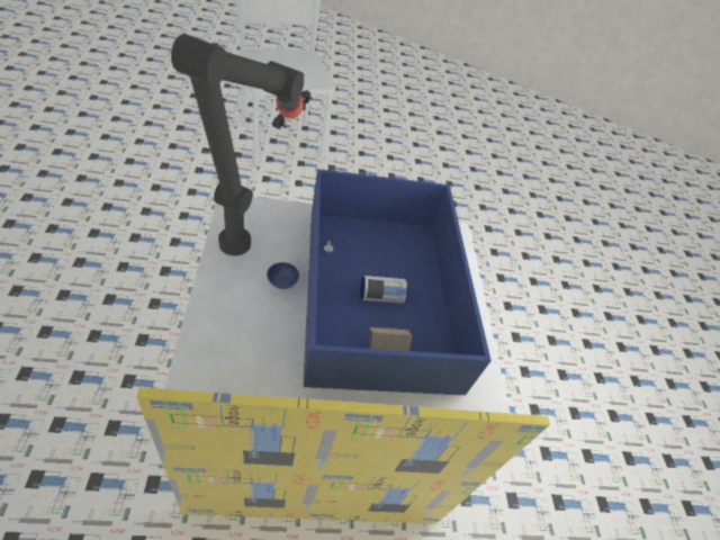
Q: Could you estimate how far the bowl seen at [282, 275] is from the camera?
A: 1.33 meters.
Q: Is the can seen at [384, 289] nearer than 2.6 meters to the camera or not?
A: Yep.
Q: Which sits in front relative to the camera, the spot at pixel [124, 172] or the box seen at [389, 339]?
A: The box seen at [389, 339].
Q: How far does the camera sit from the spot at pixel [387, 196]?
A: 1.47 meters.
Q: What's farther from the viewpoint: the spot at pixel [370, 192] or the spot at pixel [268, 329]?
A: The spot at pixel [370, 192].
Q: the depth at the spot at pixel [164, 270]?
A: 2.12 meters.
Q: What's the camera's distance to the spot at pixel [415, 479]?
A: 1.29 meters.
Q: Where along the depth axis is the spot at pixel [470, 384], counting from the camera?
A: 1.15 meters.
